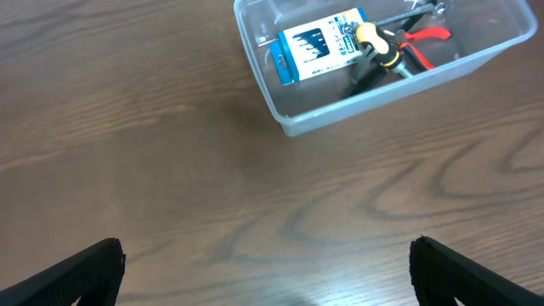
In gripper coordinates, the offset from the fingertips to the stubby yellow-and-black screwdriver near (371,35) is 123 mm right, 54 mm up and 309 mm forward.
